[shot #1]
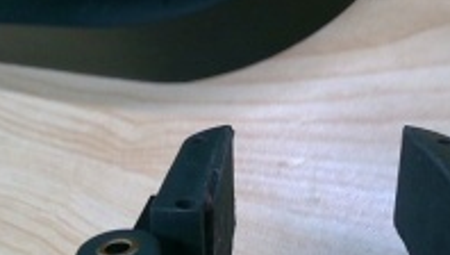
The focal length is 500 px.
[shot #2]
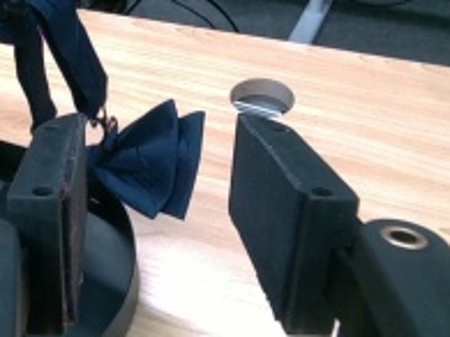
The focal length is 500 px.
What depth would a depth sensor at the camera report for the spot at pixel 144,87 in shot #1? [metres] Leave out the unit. 0.196
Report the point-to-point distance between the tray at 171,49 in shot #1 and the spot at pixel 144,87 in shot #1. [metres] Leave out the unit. 0.028
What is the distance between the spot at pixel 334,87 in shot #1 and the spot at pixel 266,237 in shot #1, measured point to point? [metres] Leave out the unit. 0.053
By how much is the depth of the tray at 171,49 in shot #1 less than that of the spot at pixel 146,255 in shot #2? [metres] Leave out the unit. 0.131
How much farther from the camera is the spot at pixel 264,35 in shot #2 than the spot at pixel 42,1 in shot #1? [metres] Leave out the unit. 1.325
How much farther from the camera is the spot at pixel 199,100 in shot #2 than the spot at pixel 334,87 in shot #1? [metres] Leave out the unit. 0.251
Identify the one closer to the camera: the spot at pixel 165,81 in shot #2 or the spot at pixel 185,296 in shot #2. spot at pixel 185,296 in shot #2
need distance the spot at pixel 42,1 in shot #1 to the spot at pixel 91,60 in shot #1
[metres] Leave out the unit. 0.097
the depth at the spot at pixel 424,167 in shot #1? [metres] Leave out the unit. 0.085
